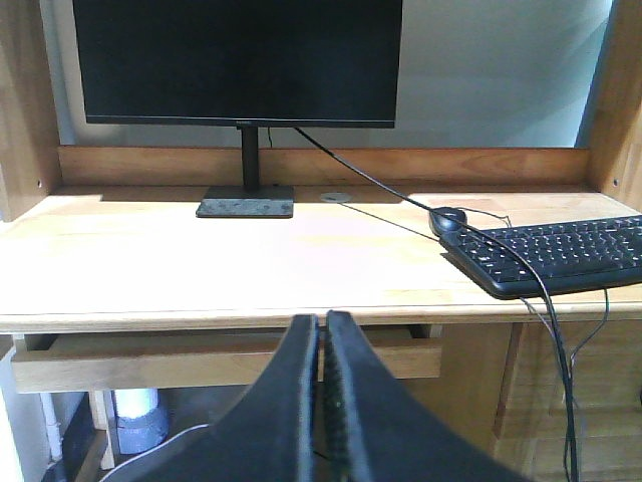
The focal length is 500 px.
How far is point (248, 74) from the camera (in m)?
0.856
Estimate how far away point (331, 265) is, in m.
0.720
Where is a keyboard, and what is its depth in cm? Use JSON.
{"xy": [562, 251], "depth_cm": 72.3}
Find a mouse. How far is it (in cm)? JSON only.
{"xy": [447, 220], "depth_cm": 83.9}
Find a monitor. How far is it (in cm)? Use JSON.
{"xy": [241, 59], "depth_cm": 84.5}
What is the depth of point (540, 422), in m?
0.737
